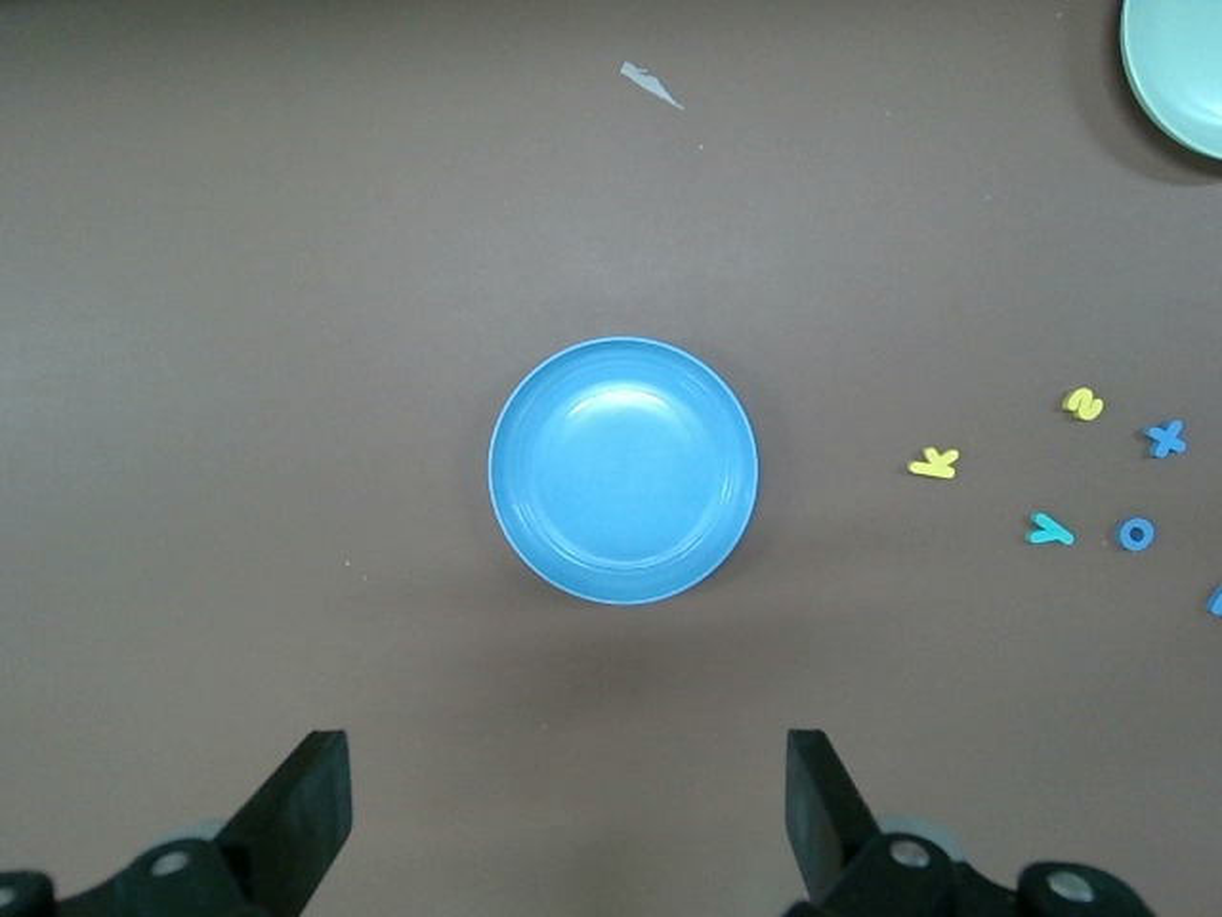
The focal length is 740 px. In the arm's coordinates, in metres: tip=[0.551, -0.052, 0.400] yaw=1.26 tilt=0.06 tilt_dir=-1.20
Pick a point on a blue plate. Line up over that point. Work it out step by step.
Blue plate: at (621, 457)
Spot straight below the gripper: (628, 482)
Gap right in the image: about -0.005 m
Gap up in the image: about 0.018 m
Image right, in the arm's axes = (cos(yaw), sin(yaw)) = (cos(1.26), sin(1.26)) = (0.306, 0.952)
Image up, in the arm's axes = (-sin(yaw), cos(yaw)) = (-0.952, 0.306)
Move = gap right * image right + gap up * image up = -0.005 * (0.306, 0.952) + 0.018 * (-0.952, 0.306) = (-0.019, 0.001) m
Target = tip + move = (0.551, -0.052) + (-0.019, 0.001) = (0.532, -0.051) m
Distance to move = sqrt((-0.019)^2 + 0.001^2) = 0.019 m
Lined up already (within 0.02 m)? 0.019 < 0.02, so yes
